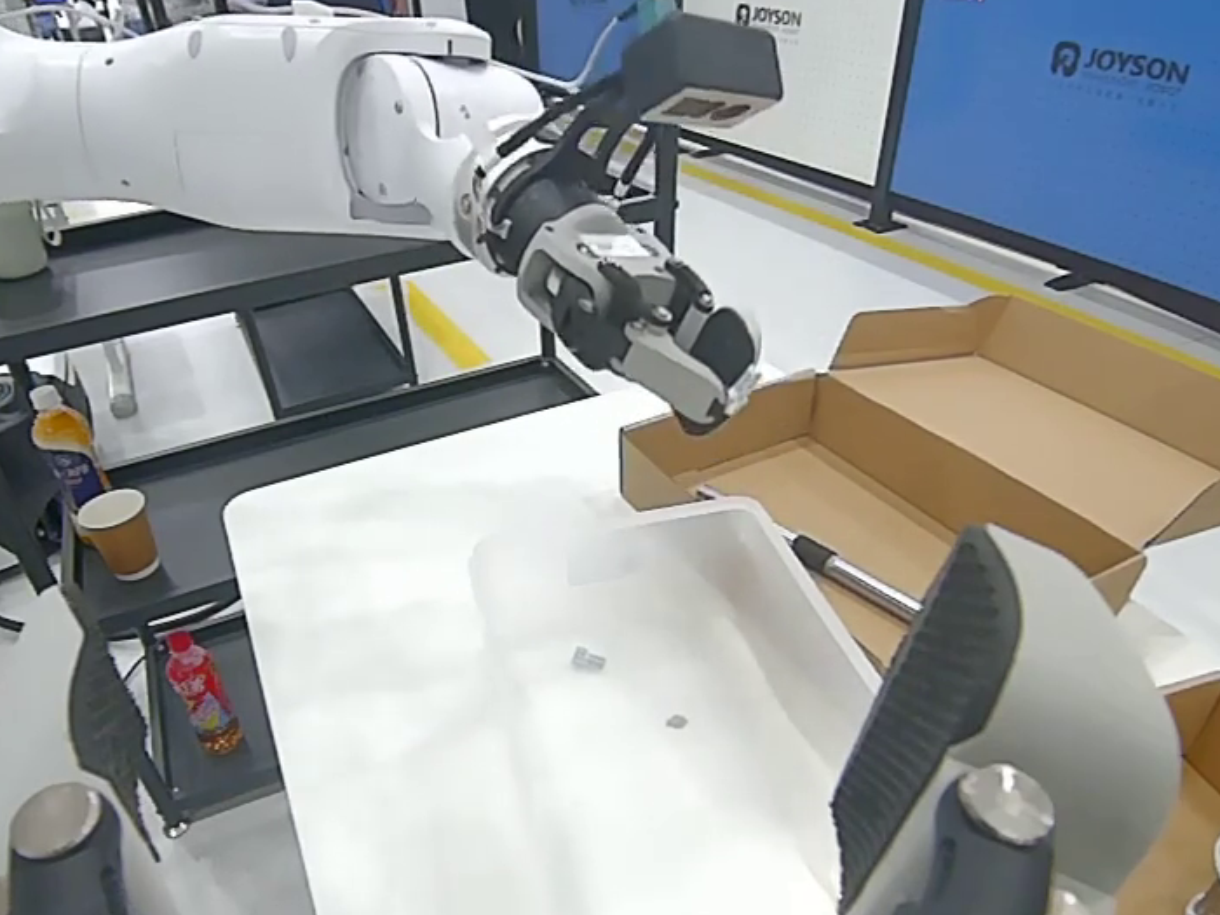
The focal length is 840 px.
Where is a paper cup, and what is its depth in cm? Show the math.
Pixel: (117, 521)
Endpoints: (105, 492), (127, 580)
Size in the image = sqrt((127 - 105)**2 + (580 - 492)**2) = 91 px
True size ~ 11.8 cm
Depth = focal length * true size / size in the image = 840 * 11.8 / 91 = 108.9 cm
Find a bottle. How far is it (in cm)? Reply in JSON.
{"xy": [194, 675], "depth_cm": 116.3}
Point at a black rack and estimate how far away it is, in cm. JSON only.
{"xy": [0, 325], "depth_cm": 86.3}
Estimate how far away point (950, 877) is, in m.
0.07
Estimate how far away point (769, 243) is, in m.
2.93
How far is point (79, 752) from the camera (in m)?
0.09
